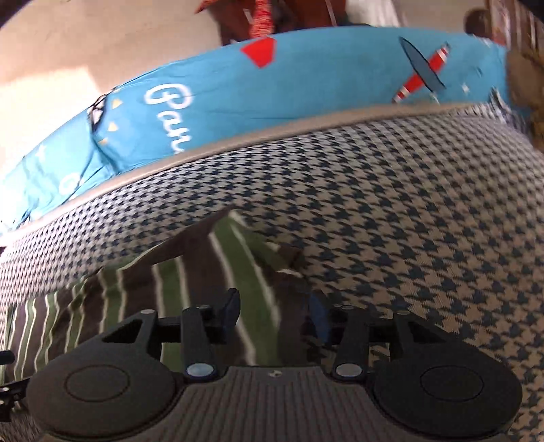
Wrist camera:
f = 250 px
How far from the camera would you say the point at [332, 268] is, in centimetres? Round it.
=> 22 centimetres
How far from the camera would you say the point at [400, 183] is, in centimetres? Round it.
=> 26 centimetres
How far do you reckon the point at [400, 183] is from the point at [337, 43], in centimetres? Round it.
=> 28 centimetres
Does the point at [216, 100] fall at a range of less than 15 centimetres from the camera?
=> no
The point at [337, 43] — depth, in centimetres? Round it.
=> 33 centimetres
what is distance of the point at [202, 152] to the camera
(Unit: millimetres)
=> 395 millimetres
